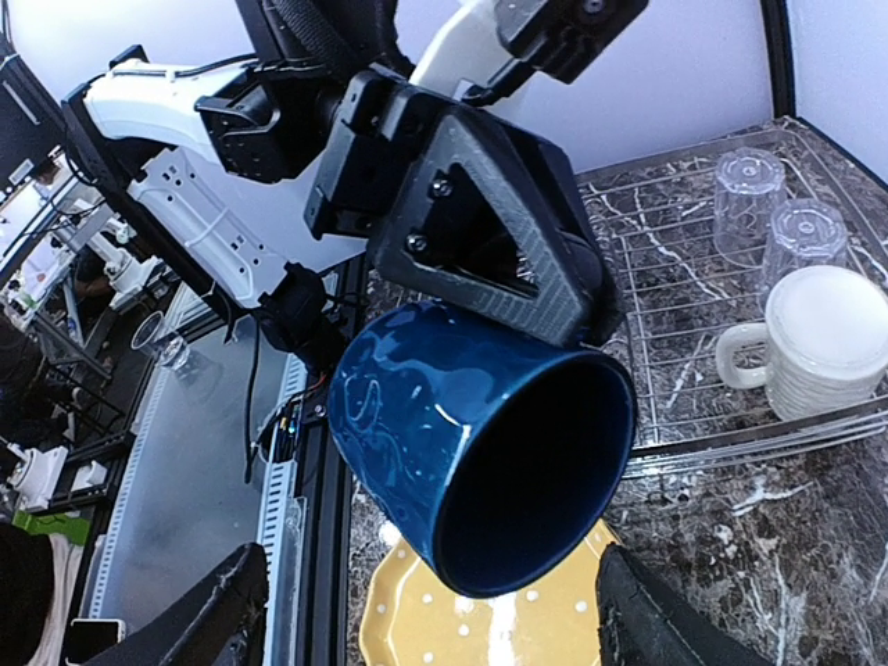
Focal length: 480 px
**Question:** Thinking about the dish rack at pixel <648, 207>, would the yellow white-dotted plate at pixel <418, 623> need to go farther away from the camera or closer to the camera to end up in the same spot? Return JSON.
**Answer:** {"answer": "farther"}

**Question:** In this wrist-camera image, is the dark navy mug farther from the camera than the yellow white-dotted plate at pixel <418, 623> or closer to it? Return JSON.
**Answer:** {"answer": "closer"}

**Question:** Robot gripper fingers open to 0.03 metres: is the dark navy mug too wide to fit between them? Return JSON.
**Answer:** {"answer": true}

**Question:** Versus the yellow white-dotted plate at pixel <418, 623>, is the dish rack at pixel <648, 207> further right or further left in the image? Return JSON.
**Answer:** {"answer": "right"}

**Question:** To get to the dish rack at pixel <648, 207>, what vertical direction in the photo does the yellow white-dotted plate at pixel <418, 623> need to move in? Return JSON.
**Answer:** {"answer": "up"}

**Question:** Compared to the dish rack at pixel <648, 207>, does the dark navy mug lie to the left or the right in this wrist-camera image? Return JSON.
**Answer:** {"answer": "left"}

